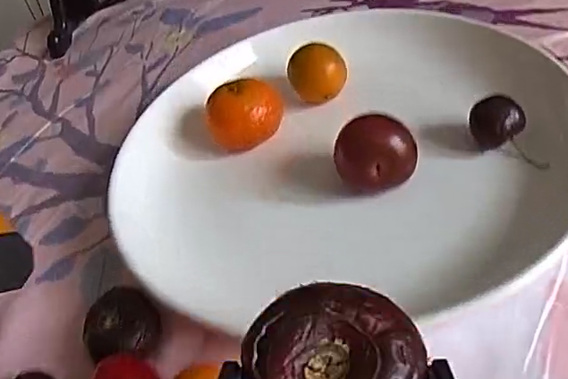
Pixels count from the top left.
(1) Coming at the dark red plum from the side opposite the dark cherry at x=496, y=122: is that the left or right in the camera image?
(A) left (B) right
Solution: (A)
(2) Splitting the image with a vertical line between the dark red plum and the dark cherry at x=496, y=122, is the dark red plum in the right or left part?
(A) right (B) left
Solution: (B)
